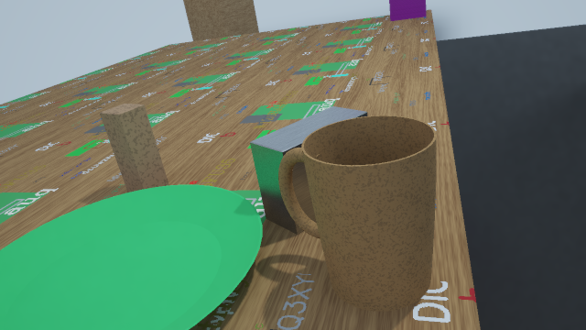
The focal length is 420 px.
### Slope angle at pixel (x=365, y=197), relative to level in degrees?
88

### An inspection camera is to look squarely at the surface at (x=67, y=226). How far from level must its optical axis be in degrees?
60

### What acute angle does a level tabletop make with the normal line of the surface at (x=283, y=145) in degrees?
89

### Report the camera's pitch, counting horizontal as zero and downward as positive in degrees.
24

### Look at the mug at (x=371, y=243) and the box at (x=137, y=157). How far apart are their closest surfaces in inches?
8.1

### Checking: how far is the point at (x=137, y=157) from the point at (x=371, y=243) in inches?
11.8

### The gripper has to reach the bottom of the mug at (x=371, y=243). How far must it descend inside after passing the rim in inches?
3.8

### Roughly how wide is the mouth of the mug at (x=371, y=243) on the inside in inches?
2.9

